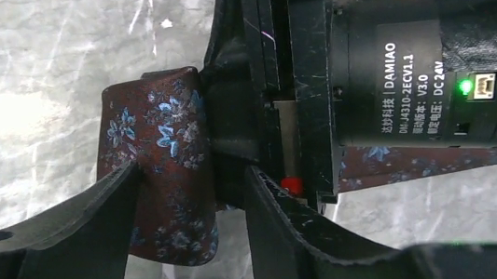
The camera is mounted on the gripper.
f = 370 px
Query: So how long's the label at (x=413, y=94)? Use inches.
Result: 1.4 in.
Query: How far does the label at (x=413, y=94) lie from the point of view of this shot? Use inches.
Result: 4.3 in.
